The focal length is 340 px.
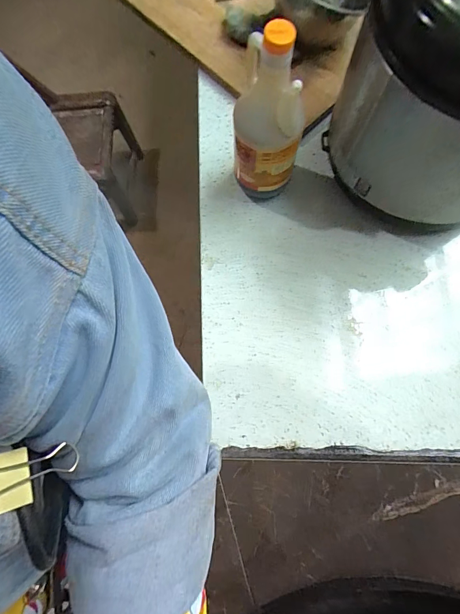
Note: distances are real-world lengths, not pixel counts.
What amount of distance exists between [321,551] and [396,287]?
0.341m

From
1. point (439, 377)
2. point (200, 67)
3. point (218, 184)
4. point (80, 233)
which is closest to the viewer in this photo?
point (80, 233)

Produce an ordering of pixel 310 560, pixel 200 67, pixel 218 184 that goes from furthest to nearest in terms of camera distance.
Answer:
pixel 200 67
pixel 218 184
pixel 310 560

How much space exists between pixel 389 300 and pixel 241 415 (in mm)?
257

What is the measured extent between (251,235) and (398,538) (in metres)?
0.412

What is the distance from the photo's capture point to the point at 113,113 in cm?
128.8

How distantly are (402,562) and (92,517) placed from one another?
357 mm

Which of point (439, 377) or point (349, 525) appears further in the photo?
point (439, 377)

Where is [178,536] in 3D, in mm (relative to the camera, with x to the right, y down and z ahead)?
(-30, 134, 197)

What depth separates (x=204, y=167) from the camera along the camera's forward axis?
0.526 m

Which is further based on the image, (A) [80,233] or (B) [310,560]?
(B) [310,560]

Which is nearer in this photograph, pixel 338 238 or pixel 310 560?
pixel 310 560

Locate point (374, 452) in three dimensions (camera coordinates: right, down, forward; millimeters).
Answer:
(178, 179, 413)

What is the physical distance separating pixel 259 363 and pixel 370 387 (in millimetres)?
146

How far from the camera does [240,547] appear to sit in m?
0.378

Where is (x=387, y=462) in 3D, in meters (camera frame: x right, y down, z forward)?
(0.188, 0.186, 0.401)

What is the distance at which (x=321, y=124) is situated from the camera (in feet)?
1.724

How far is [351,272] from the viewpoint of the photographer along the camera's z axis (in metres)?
0.476

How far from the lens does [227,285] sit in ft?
1.560

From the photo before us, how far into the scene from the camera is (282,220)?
49.7cm

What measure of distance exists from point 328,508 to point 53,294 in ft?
1.291

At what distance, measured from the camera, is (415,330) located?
456 mm

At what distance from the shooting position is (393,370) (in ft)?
1.448
